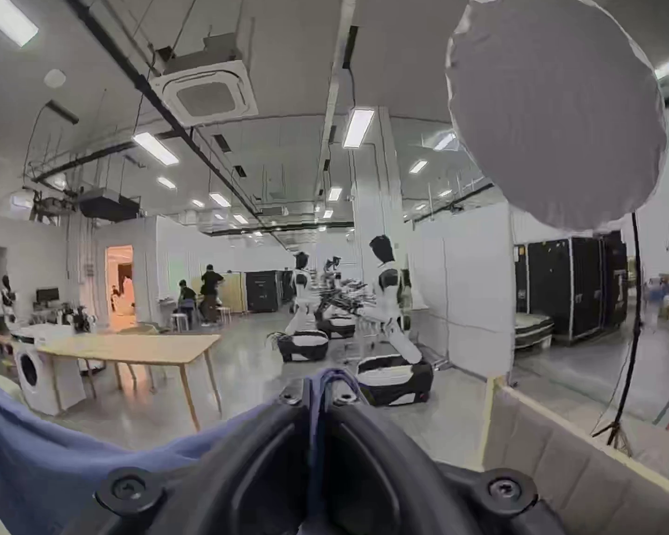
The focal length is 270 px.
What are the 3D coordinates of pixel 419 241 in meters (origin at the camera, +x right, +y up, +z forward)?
(1.182, 0.358, 3.539)

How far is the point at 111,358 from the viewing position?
1373 millimetres

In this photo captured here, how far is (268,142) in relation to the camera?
682.6cm

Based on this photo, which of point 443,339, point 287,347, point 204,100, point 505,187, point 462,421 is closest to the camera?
point 505,187

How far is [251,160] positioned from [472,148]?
811.2 cm

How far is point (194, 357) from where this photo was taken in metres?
1.578

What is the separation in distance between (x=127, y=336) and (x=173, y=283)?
5.080 metres

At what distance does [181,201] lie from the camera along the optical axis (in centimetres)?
750.2

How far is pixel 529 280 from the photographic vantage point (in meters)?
3.403

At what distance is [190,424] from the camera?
6.110 ft

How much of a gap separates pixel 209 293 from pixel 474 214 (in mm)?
6265

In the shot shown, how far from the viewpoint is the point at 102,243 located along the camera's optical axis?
220.90 inches

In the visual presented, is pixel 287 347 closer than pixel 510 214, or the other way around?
pixel 510 214

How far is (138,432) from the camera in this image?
5.093ft

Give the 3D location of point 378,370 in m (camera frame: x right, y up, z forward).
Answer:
(0.414, -0.937, 2.288)

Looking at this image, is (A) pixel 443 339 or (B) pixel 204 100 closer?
(B) pixel 204 100

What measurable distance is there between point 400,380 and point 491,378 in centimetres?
141.1

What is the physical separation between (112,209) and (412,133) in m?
8.331

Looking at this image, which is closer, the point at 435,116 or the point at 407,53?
the point at 407,53

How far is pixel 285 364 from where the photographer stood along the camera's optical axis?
358.8 cm

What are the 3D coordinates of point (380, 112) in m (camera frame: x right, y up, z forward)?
(1.175, 3.827, 5.771)

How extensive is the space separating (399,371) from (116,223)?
792.6 centimetres

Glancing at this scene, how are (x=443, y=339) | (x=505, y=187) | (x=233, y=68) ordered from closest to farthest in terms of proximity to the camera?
(x=505, y=187) < (x=233, y=68) < (x=443, y=339)
